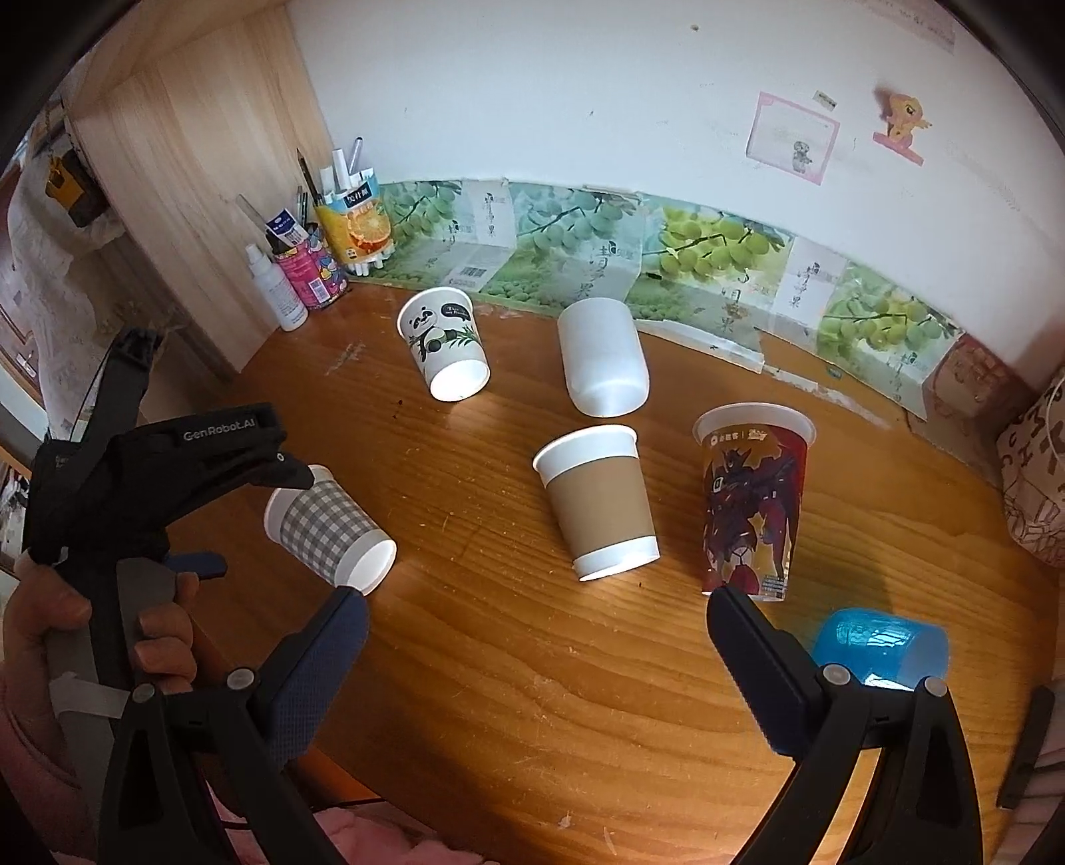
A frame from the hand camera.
the white cup @ (x=438, y=325) - width (centimetres):
6
farther from lens, the white cup @ (x=438, y=325) or the red printed cup @ (x=756, y=446):
white cup
line length the white cup @ (x=438, y=325) to the blue plastic cup @ (x=859, y=635) (centimetres):
39
